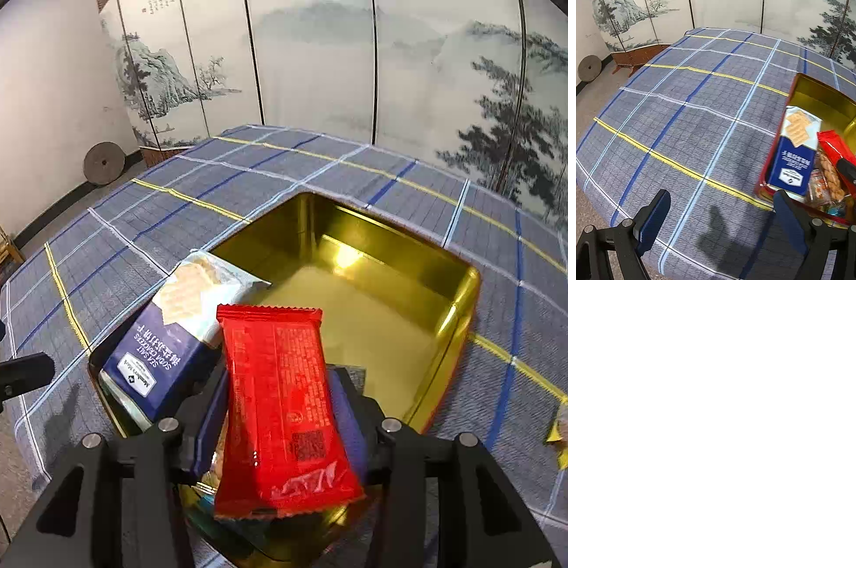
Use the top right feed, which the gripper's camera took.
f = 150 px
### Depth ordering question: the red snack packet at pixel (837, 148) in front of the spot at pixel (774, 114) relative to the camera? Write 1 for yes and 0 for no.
1

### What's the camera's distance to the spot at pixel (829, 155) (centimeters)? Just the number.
15.3

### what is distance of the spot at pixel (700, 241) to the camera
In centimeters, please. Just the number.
15.7

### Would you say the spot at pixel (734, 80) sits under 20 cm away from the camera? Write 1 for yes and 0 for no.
0

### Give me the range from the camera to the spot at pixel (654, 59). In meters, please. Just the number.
0.397

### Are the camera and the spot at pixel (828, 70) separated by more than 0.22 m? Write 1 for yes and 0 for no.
1

